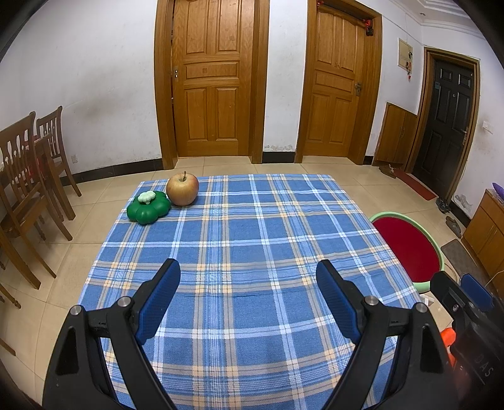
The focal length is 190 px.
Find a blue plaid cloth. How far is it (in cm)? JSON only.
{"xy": [247, 333], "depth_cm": 19.2}
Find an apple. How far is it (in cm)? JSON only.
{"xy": [182, 187], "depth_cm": 36.0}
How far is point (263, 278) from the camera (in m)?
0.259
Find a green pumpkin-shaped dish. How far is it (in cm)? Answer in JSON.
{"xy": [154, 205], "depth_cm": 34.8}
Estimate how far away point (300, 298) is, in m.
0.233
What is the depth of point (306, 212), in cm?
38.7
